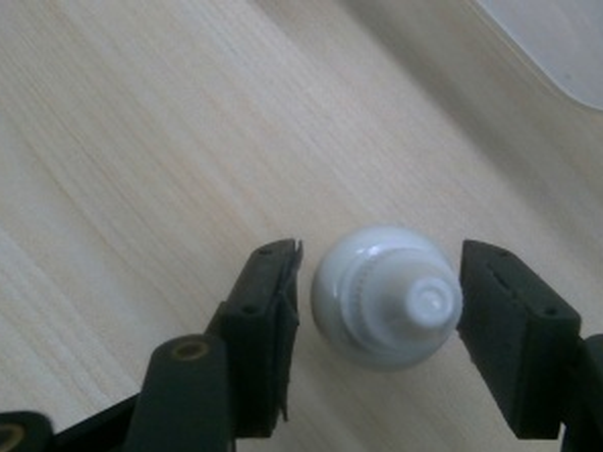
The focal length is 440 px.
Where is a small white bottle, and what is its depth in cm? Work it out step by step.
Pixel: (388, 302)
Edges: (334, 245), (436, 348)
Span in the image = √((436 - 334)² + (348 - 245)²) = 145 px
Real span ≈ 2.8 cm
Depth = focal length × real span / span in the image = 440 × 2.8 / 145 = 8.5 cm
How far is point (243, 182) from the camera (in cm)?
14.1
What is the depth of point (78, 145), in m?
0.139
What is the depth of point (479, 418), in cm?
14.1
